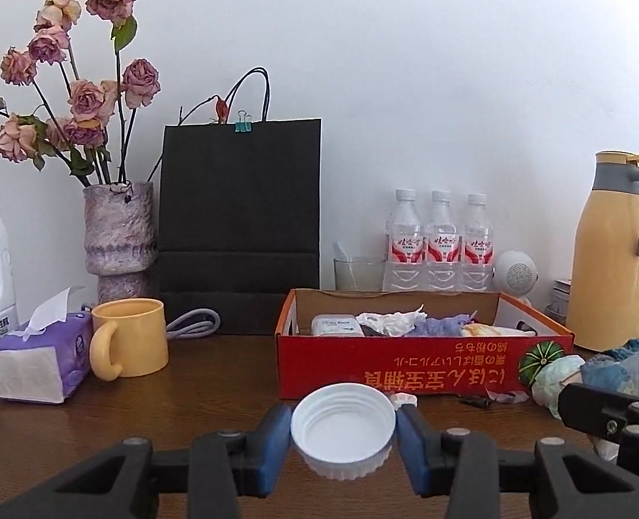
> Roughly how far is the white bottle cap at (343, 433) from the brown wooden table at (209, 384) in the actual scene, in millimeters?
about 372 millimeters
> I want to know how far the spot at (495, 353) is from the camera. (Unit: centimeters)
about 42.2 centimeters
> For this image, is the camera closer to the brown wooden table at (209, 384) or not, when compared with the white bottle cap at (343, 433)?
no
